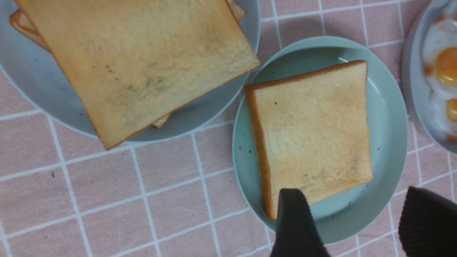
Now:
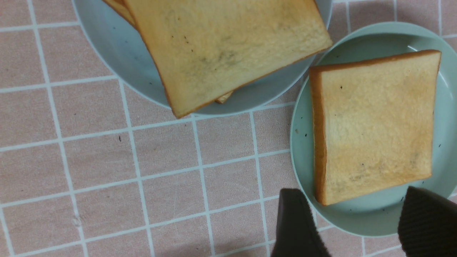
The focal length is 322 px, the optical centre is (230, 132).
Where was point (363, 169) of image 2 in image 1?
[307, 179]
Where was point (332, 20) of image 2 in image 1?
[262, 38]
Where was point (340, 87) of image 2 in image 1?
[275, 103]
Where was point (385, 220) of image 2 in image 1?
[335, 226]
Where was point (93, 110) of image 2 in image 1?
[20, 148]
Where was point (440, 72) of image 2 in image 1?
[369, 80]
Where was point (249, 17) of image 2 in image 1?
[174, 42]
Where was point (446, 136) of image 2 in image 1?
[384, 139]
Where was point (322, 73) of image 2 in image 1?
[256, 91]
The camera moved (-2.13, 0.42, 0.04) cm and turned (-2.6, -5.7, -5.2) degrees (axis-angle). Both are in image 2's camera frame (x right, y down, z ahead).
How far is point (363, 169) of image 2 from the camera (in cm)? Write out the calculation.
Match in image 1: (307, 179)
Lens distortion: small
With the camera's turn undone = (307, 179) rotated by (2.6, 5.7, 5.2) degrees = (337, 174)
Shift in x = 337 - 363 = -26 px
Pixels from centre = 337 - 230 = 107 px
Depth = (focal length * move right - pixels from centre * move ahead) / shift = (322 * (-2.13) - 107 * 0.04) / (-26) = (-685.86 - 4.28) / (-26) = -690.14 / (-26) = 26.5 cm
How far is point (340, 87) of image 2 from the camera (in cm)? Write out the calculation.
Match in image 1: (275, 103)
Lens distortion: small
With the camera's turn undone = (275, 103) rotated by (2.6, 5.7, 5.2) degrees = (312, 93)
Shift in x = 312 - 340 = -28 px
Pixels from centre = 312 - 230 = 82 px
Depth = (focal length * move right - pixels from centre * move ahead) / shift = (322 * (-2.13) - 82 * 0.04) / (-28) = (-685.86 - 3.28) / (-28) = -689.14 / (-28) = 24.6 cm
